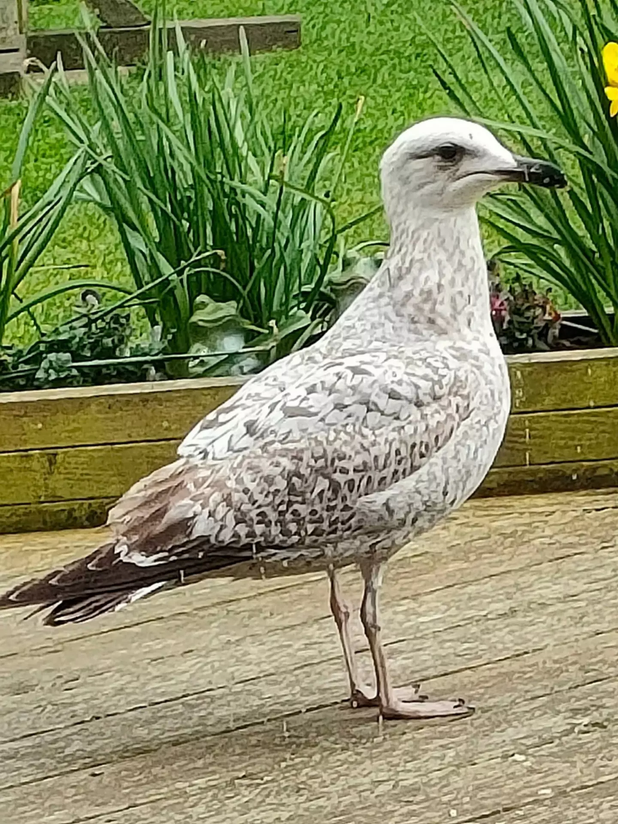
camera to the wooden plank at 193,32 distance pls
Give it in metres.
4.02 m

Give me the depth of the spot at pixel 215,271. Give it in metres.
3.93 m

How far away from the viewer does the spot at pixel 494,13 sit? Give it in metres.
4.01 m

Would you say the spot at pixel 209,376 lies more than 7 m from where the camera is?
No

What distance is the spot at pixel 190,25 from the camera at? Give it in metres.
4.00 m

